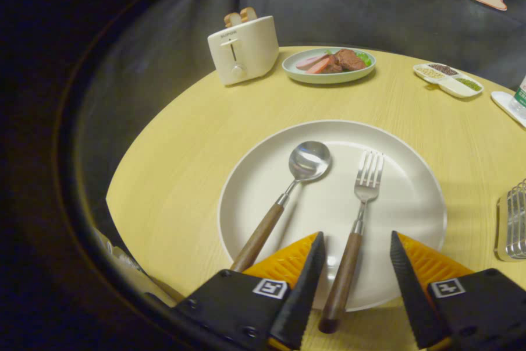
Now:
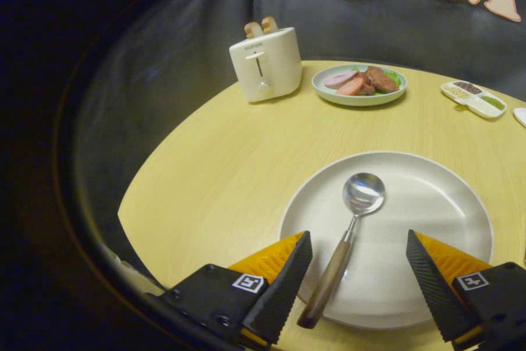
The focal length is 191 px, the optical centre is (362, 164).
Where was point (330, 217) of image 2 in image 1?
[275, 184]
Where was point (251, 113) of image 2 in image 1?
[225, 95]
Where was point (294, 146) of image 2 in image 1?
[257, 122]
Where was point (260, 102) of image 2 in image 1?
[235, 85]
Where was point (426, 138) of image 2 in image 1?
[388, 113]
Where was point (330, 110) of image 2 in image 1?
[298, 89]
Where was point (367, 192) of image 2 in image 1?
[312, 159]
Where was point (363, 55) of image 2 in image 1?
[342, 40]
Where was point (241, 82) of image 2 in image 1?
[218, 68]
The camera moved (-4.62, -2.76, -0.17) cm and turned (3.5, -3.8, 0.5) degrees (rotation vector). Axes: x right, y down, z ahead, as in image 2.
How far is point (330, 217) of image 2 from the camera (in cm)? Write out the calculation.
In image 1: (275, 184)
Lens distortion: too large to triangulate
Depth by eye ~ 19.3 cm
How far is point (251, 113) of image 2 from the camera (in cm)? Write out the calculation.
In image 1: (225, 95)
Lens distortion: too large to triangulate
Depth by eye ~ 35.5 cm
